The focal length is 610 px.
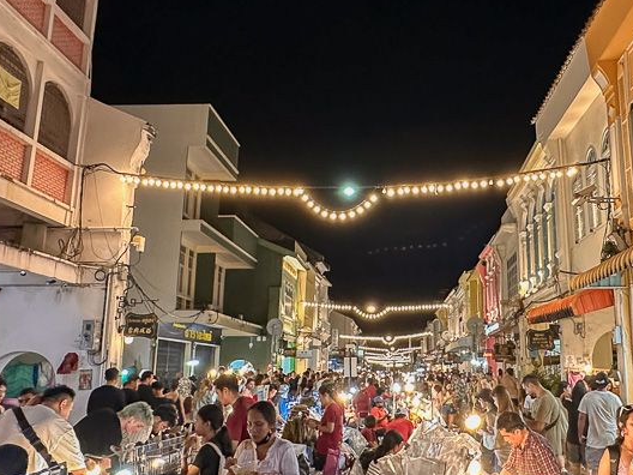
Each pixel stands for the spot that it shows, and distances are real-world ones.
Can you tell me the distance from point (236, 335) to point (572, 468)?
894 inches

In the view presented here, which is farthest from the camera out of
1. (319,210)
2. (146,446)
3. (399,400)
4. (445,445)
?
(399,400)

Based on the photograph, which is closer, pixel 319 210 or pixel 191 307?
pixel 319 210

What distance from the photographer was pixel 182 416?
13195mm

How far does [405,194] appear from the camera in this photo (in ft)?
41.5

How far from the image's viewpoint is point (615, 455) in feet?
16.0

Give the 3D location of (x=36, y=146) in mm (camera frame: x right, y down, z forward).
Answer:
(-5496, -1850, 13419)

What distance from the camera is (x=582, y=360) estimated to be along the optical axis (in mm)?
15365

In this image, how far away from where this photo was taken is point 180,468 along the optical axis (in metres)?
7.60

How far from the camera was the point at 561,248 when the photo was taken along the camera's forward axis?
53.3 feet

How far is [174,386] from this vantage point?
50.5 ft

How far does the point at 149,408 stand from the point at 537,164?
44.0 feet

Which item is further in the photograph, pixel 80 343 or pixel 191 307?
pixel 191 307

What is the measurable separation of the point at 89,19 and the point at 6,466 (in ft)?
40.6

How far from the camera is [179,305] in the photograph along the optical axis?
2291 centimetres

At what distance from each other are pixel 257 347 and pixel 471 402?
20.2m

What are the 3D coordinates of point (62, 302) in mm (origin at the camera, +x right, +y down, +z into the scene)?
(-5505, 1438, 14897)

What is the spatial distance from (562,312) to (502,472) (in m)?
9.24

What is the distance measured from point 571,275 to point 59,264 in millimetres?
11889

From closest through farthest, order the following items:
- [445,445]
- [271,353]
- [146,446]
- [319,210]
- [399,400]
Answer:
[445,445] < [146,446] < [319,210] < [399,400] < [271,353]

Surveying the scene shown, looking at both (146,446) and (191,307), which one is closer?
(146,446)

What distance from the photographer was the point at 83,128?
15142 mm

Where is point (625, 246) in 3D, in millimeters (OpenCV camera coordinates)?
(6099, 186, 11258)
